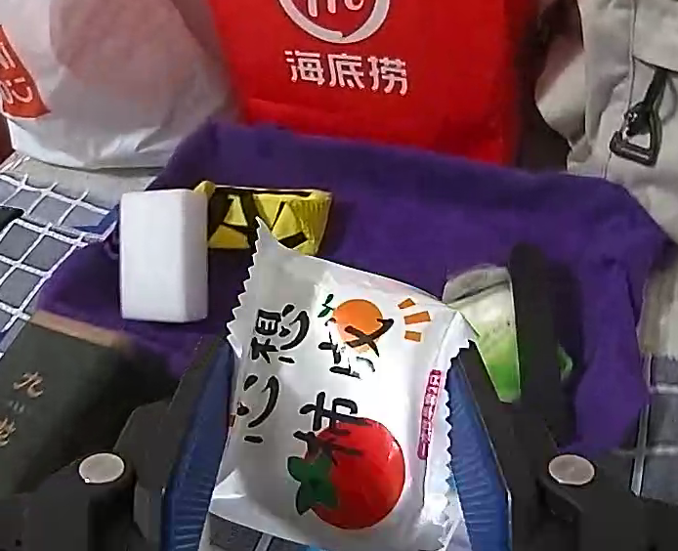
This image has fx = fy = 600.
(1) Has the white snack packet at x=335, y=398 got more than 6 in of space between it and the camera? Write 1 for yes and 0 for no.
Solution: 0
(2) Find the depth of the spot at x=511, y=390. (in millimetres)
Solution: 294
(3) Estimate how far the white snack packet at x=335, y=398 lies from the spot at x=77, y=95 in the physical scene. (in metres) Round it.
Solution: 0.40
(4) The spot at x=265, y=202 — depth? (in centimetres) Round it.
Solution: 43
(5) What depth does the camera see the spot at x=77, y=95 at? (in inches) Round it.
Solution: 17
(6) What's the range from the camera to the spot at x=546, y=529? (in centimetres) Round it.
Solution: 7
